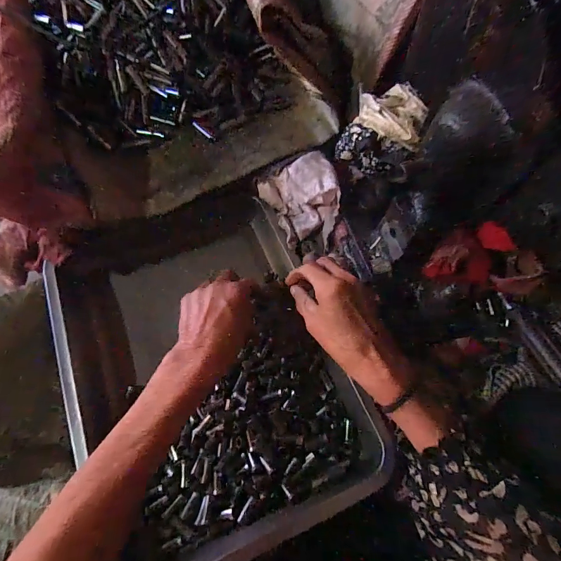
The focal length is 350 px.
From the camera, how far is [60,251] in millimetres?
399

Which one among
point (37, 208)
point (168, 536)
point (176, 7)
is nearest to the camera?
point (168, 536)

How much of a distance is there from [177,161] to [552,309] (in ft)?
1.515

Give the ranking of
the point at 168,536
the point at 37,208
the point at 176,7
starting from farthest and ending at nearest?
the point at 176,7 > the point at 37,208 > the point at 168,536

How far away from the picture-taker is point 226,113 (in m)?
0.472

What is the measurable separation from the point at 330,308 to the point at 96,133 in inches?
14.55

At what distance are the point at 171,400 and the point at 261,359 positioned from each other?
14.1 cm

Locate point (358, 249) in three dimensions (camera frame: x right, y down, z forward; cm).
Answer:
(8.7, -3.5, 39.6)

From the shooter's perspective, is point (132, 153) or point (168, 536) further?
point (132, 153)

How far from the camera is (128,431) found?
26.0cm

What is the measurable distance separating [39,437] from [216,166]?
38.6cm

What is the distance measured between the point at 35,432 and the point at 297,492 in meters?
0.312

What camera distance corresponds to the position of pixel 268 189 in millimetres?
449

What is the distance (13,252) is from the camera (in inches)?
16.03

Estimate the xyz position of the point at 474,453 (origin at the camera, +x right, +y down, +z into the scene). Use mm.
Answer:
(146, 131, 266)

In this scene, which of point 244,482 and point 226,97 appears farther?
point 226,97

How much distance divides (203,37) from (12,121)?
0.254m

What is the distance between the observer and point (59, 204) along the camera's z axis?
382 mm

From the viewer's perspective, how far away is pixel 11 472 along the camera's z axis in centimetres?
38.2

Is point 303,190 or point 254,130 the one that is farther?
point 254,130

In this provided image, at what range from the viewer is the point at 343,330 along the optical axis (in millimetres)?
303

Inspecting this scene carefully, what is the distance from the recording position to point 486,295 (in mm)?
394

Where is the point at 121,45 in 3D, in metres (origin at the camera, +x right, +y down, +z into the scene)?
(-0.198, -0.293, 0.439)
